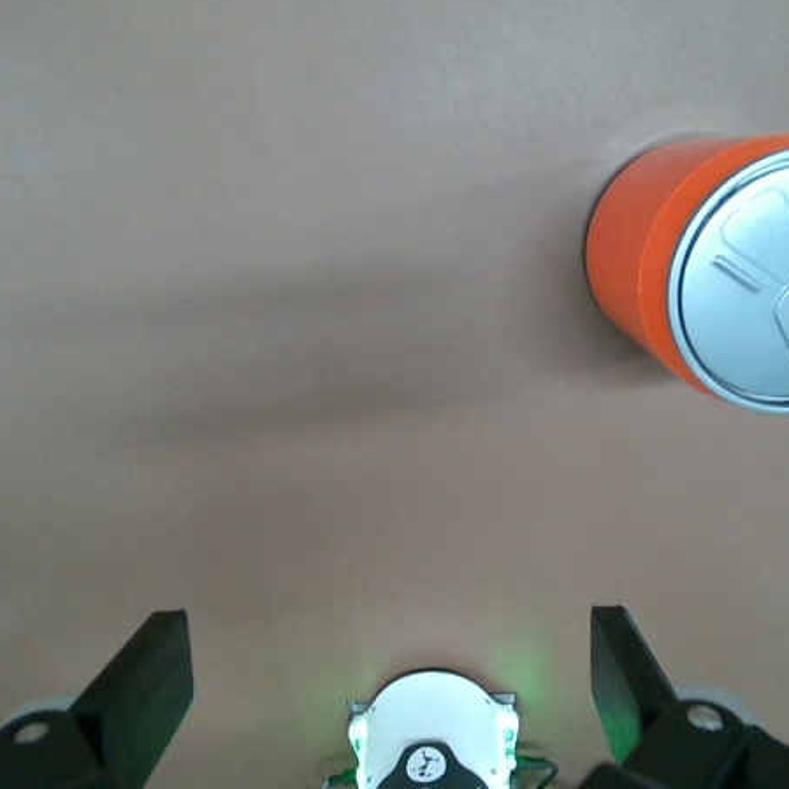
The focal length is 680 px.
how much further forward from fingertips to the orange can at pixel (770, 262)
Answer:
about 25.0 cm
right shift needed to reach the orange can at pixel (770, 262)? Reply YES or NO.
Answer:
YES
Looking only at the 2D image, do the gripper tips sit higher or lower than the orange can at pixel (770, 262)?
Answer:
lower
